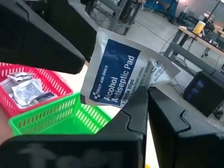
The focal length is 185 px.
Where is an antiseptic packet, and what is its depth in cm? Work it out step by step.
Pixel: (112, 79)
Opposite edges: (89, 64), (158, 84)
Apparent size = sqrt((158 - 89)**2 + (84 - 64)**2) = 72 px
Real size ~ 4.0 cm
Depth = focal length * real size / apparent size = 185 * 4.0 / 72 = 10.3 cm
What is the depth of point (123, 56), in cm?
9.9
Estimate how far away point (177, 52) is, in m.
3.08
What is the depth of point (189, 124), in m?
0.06
